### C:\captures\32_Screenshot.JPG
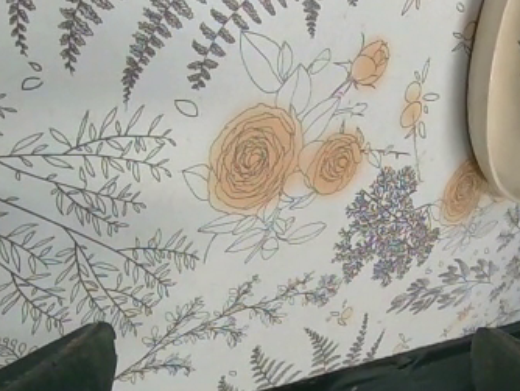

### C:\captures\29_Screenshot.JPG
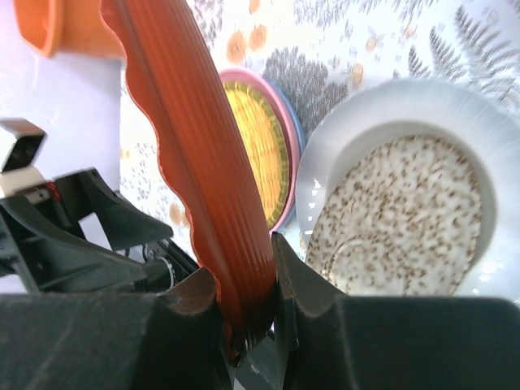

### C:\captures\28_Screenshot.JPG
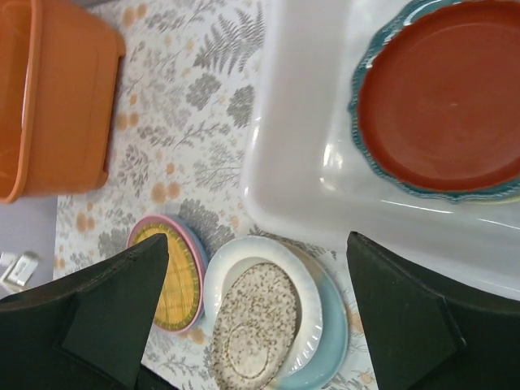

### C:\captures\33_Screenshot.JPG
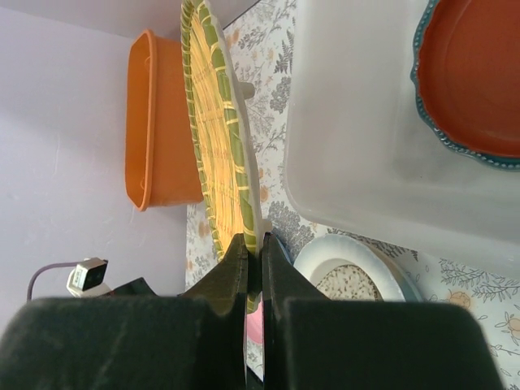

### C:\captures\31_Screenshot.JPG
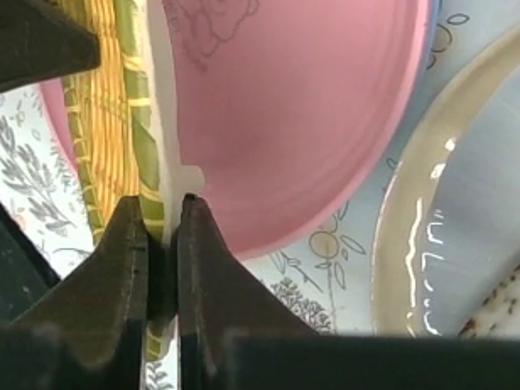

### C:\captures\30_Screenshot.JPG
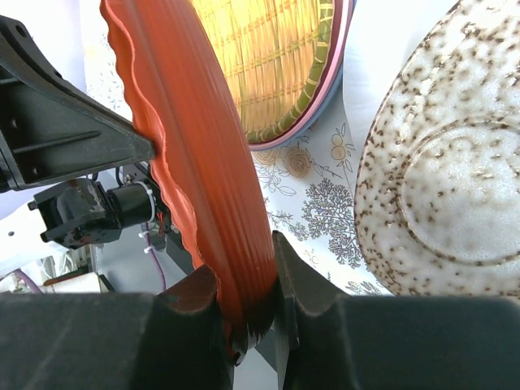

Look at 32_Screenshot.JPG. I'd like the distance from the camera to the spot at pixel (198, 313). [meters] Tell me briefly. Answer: I'd estimate 0.231 metres.
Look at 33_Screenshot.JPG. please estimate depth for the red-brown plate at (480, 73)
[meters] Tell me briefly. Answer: The depth is 0.251 metres.
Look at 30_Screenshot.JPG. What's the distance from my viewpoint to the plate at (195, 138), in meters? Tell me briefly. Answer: Estimated at 0.081 metres.
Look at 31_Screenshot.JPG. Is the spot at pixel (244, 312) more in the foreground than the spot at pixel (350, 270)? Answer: Yes.
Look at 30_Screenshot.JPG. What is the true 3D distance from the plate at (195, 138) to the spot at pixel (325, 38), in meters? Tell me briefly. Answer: 0.145 metres or so.
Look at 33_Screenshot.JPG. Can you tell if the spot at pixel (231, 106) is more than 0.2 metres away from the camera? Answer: No.
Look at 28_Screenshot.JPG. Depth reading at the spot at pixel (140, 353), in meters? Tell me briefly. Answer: The depth is 0.115 metres.
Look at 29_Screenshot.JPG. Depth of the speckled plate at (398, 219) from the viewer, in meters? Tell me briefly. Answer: Roughly 0.239 metres.
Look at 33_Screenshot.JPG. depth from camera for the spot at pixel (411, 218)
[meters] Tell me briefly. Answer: It's 0.209 metres away.
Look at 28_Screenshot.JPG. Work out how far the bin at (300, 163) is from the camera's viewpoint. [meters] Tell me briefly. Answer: 0.368 metres or so.
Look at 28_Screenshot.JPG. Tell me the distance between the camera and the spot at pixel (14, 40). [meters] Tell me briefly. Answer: Maybe 0.661 metres.
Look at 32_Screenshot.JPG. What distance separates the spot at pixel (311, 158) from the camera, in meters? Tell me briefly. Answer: 0.231 metres or so.
